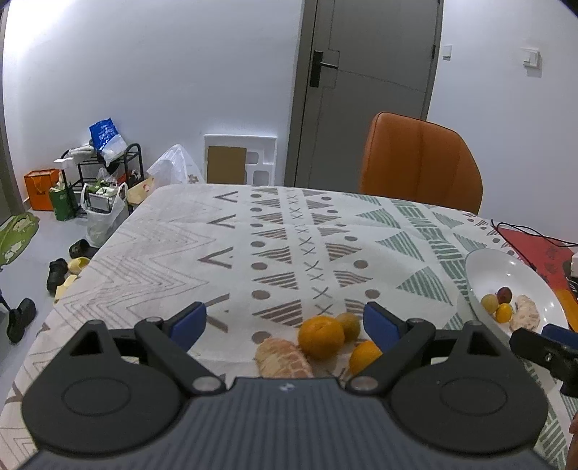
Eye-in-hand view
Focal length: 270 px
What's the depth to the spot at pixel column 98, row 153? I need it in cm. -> Approx. 135.9 centimetres.
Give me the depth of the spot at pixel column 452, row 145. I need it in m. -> Approx. 0.725 metres.
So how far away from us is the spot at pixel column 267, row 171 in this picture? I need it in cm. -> Approx. 167.9 centimetres.
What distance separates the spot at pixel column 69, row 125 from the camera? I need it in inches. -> Approx. 54.4 inches.
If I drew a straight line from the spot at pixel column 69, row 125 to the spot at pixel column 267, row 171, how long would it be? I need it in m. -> Approx. 1.601 metres.
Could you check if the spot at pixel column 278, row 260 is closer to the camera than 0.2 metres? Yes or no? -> No.
